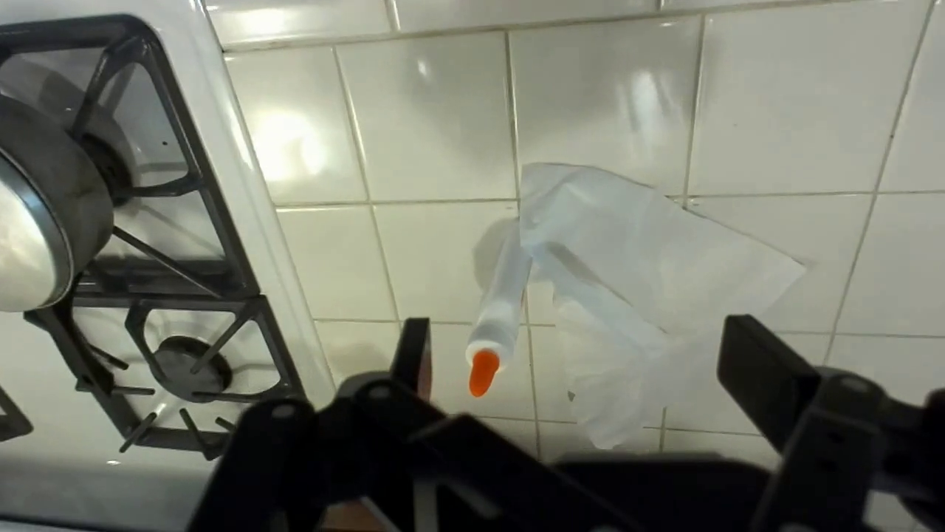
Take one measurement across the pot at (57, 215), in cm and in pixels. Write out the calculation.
Real span ≈ 13.3 cm
Edge pixels: (56, 123), (56, 301)
Apparent span = 301 - 123 = 178 px
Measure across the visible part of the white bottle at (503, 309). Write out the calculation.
Real span ≈ 2.5 cm
Edge pixels: (481, 302), (520, 316)
Apparent span = √((520 - 481)² + (316 - 302)²) = 41 px
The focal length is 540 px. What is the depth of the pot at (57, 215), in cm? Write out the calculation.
Depth = focal length · real span / apparent span = 540 · 13.3 / 178 = 40.3 cm
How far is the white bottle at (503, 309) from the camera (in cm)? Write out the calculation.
Depth = focal length · real span / apparent span = 540 · 2.5 / 41 = 32.9 cm
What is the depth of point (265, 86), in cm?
37.2
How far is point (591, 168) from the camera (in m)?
0.356
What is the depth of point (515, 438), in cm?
52.5
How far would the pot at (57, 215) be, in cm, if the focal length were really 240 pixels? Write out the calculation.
Depth = focal length · real span / apparent span = 240 · 13.3 / 178 = 17.9 cm
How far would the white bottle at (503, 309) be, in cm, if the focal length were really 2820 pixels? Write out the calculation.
Depth = focal length · real span / apparent span = 2820 · 2.5 / 41 = 172.0 cm
